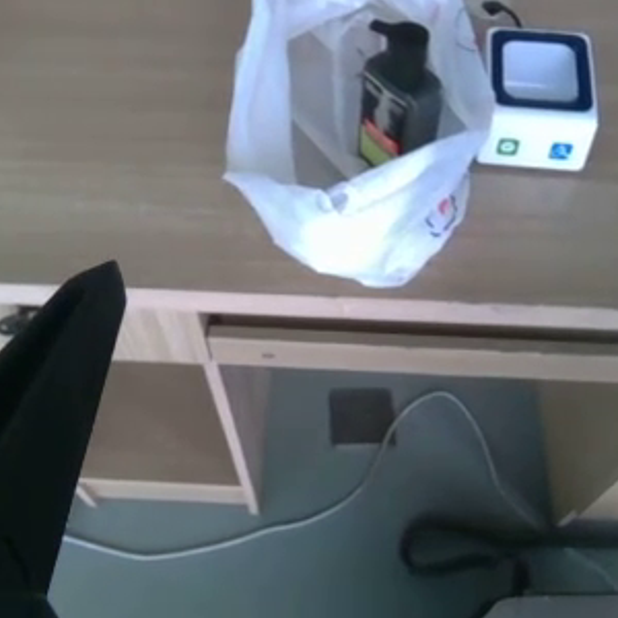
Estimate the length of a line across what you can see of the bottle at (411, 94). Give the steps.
Actual span ≈ 6.1 cm
Opposite edges: (363, 92), (440, 96)
Span in pixels = √((440 - 363)² + (96 - 92)²) = 77 px
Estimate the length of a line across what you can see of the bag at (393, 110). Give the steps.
Actual span ≈ 19.7 cm
Opposite edges: (235, 79), (488, 129)
Span in pixels = √((488 - 235)² + (129 - 79)²) = 258 px
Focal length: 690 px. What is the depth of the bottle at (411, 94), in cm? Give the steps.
Distance = focal length × actual span / span in pixels = 690 × 6.1 / 77 = 54.7 cm
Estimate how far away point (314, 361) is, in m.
0.64
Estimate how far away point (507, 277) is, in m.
0.53
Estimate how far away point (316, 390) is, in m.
1.24
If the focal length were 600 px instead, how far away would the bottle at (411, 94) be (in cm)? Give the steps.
Distance = focal length × actual span / span in pixels = 600 × 6.1 / 77 = 47.5 cm
